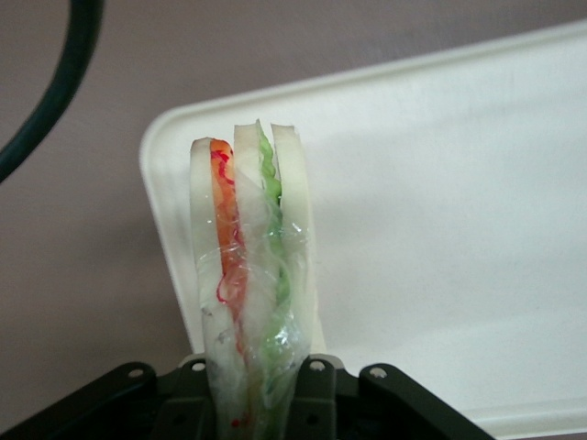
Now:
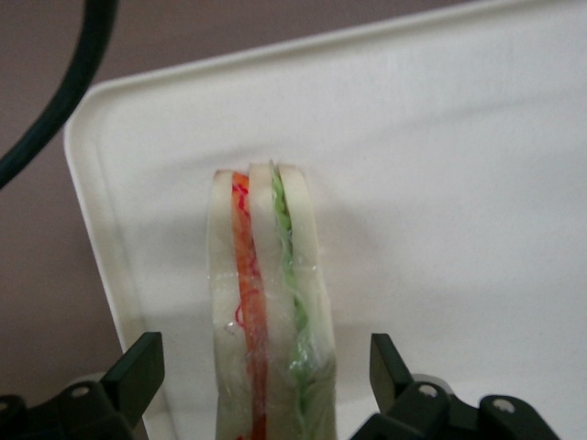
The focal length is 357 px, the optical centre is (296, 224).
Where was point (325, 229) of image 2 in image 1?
[361, 226]
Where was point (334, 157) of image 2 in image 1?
[369, 166]
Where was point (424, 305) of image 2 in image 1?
[443, 287]
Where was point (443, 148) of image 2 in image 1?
[458, 157]
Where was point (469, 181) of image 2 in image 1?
[479, 183]
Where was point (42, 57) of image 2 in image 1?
[121, 88]
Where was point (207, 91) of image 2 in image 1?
[263, 114]
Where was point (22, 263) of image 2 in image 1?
[99, 262]
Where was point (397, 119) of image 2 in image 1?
[420, 135]
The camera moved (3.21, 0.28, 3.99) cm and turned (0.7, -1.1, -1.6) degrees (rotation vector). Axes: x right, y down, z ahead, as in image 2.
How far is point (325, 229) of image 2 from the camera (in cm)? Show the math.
Match in image 1: (361, 226)
Lens distortion: small
With the camera's turn undone = (361, 226) rotated by (-0.7, 1.1, 1.6) degrees = (368, 232)
Parallax in x = 368 - 325 = 43 px
Pixels from centre = 368 - 296 = 72 px
Depth = (focal length * move right - pixels from centre * move ahead) / parallax = (357 * 3.21 - 72 * 3.99) / 43 = (1145.97 - 287.28) / 43 = 858.69 / 43 = 20.0 cm
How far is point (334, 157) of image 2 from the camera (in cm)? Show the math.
Match in image 1: (369, 166)
Lens distortion: small
With the camera's turn undone = (369, 166) rotated by (-0.7, 1.1, 1.6) degrees = (378, 172)
Parallax in x = 378 - 334 = 44 px
Pixels from centre = 378 - 296 = 82 px
Depth = (focal length * move right - pixels from centre * move ahead) / parallax = (357 * 3.21 - 82 * 3.99) / 44 = (1145.97 - 327.18) / 44 = 818.79 / 44 = 18.6 cm
